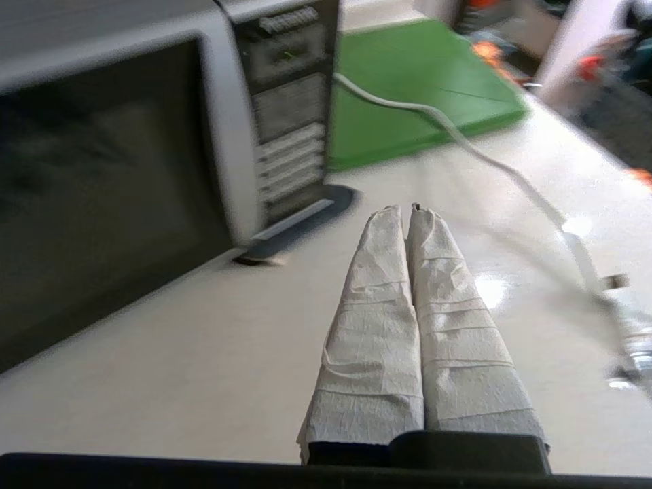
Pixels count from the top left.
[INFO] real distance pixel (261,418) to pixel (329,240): 223 mm
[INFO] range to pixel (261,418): 416 mm
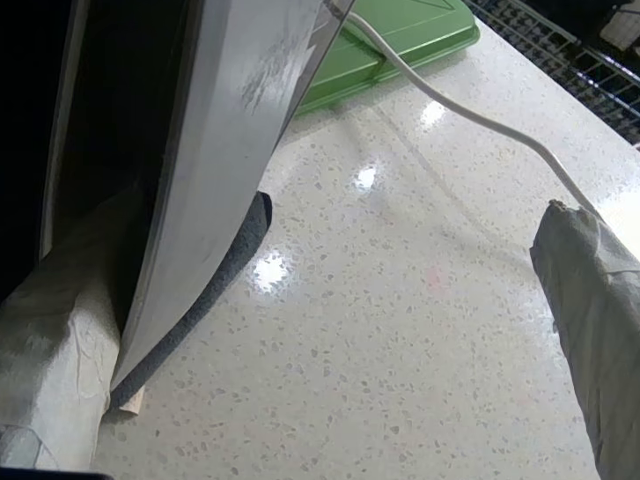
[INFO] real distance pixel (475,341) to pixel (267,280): 142 mm
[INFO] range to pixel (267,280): 319 mm
